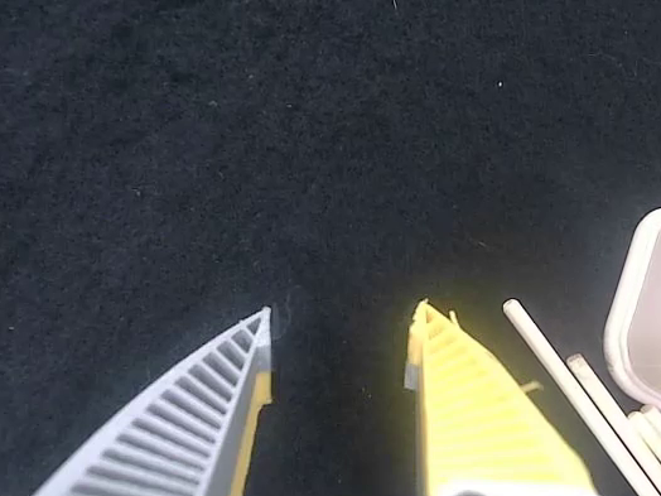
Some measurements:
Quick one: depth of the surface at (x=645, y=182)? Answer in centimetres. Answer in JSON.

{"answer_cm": 20.9}

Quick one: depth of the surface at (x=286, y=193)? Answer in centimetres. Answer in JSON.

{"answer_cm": 17.5}

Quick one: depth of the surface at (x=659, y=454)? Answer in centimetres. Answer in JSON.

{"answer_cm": 18.5}

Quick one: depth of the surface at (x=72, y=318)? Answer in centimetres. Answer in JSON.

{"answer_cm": 15.4}

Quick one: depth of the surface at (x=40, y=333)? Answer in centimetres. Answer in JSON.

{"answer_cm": 15.2}

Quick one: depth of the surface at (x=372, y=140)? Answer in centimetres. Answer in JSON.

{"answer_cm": 18.5}

